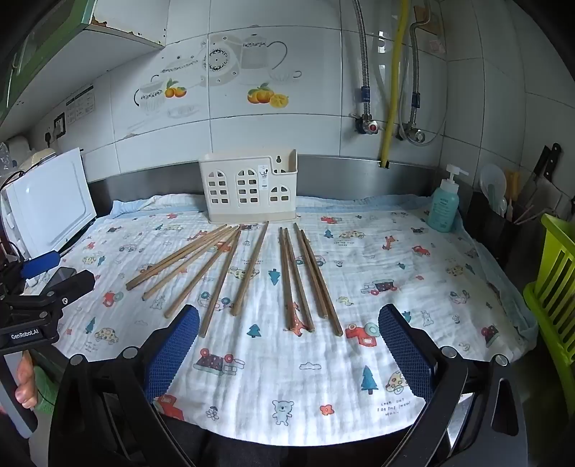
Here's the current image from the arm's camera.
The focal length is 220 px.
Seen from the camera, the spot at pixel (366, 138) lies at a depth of 0.503 meters.
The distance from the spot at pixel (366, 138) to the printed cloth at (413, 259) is 0.340 meters.
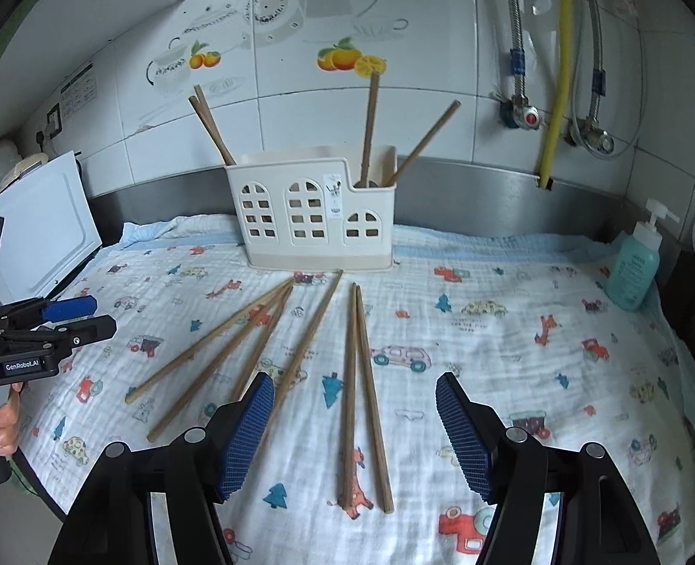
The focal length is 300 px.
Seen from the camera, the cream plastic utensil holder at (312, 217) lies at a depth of 0.324 meters.
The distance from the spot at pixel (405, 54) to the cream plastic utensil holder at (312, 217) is 0.279 meters.
